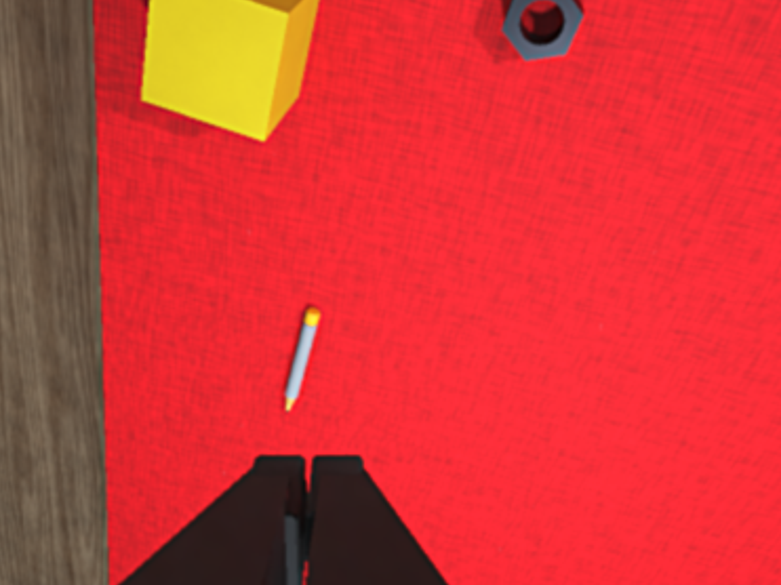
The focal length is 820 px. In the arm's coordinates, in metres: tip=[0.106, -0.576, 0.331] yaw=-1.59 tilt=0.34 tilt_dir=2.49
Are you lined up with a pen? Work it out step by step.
Pen: pixel (302, 356)
Spot straight below the gripper: (472, 26)
Gap right in the image ≈ -0.092 m
Gap up in the image ≈ -0.211 m
Image right, in the arm's axes = (cos(yaw), sin(yaw)) = (cos(-1.59), sin(-1.59)) = (-0.019, -1.000)
Image up, in the arm's axes = (-sin(yaw), cos(yaw)) = (1.000, -0.019)
Move = gap right × image right + gap up × image up = -0.092 × (-0.019, -1.000) + (-0.211) × (1.000, -0.019) = (-0.209, 0.096) m
Target = tip + move = (0.106, -0.576) + (-0.209, 0.096) = (-0.103, -0.480) m
Distance to move = √((-0.209)² + 0.096²) = 0.230 m
Lined up (within 0.02 m)? 0.230 ≥ 0.02, so no
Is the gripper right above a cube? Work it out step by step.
Cube: pixel (228, 36)
Spot straight below the gripper: (472, 26)
Gap right in the image ≈ -0.101 m
Gap up in the image ≈ 0.005 m
Image right, in the arm's axes = (cos(yaw), sin(yaw)) = (cos(-1.59), sin(-1.59)) = (-0.019, -1.000)
Image up, in the arm's axes = (-sin(yaw), cos(yaw)) = (1.000, -0.019)
Move = gap right × image right + gap up × image up = -0.101 × (-0.019, -1.000) + 0.005 × (1.000, -0.019) = (0.007, 0.101) m
Target = tip + move = (0.106, -0.576) + (0.007, 0.101) = (0.113, -0.475) m
Distance to move = √(0.007² + 0.101²) = 0.101 m
Lined up (within 0.02 m)? 0.101 ≥ 0.02, so no
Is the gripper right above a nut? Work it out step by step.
Nut: pixel (552, 41)
Spot straight below the gripper: (472, 26)
Gap right in the image ≈ 0.038 m
Gap up in the image ≈ 0.000 m
Image right, in the arm's axes = (cos(yaw), sin(yaw)) = (cos(-1.59), sin(-1.59)) = (-0.019, -1.000)
Image up, in the arm's axes = (-sin(yaw), cos(yaw)) = (1.000, -0.019)
Move = gap right × image right + gap up × image up = 0.038 × (-0.019, -1.000) + 0.000 × (1.000, -0.019) = (-0.001, -0.038) m
Target = tip + move = (0.106, -0.576) + (-0.001, -0.038) = (0.105, -0.614) m
Distance to move = √((-0.001)² + (-0.038)²) = 0.038 m
Lined up (within 0.02 m)? 0.038 ≥ 0.02, so no
